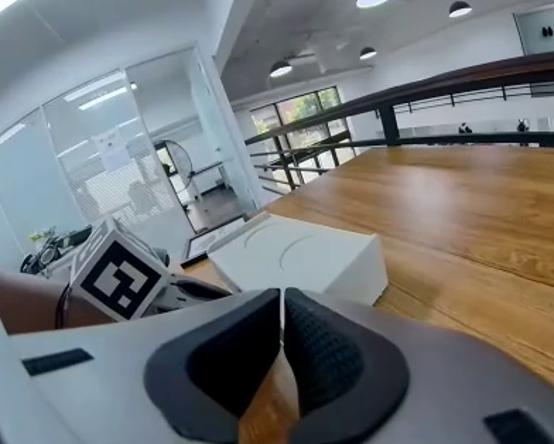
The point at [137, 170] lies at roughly 216 centimetres from the camera.
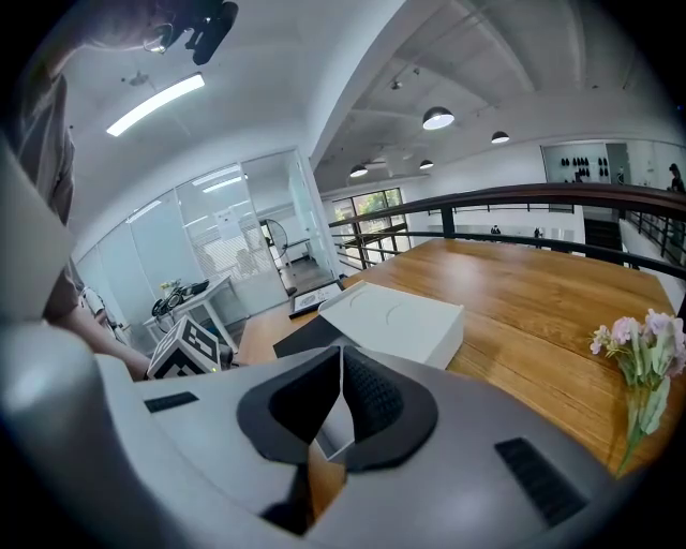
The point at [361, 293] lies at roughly 36 centimetres from the camera.
